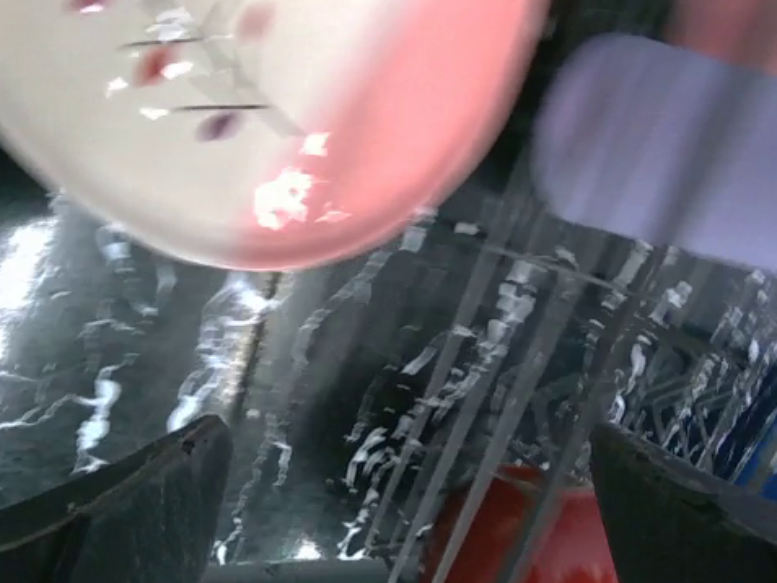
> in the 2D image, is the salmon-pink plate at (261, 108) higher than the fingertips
yes
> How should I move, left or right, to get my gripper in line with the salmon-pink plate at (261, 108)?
left
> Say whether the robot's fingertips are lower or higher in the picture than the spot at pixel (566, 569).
higher
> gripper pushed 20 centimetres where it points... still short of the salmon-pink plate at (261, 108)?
no
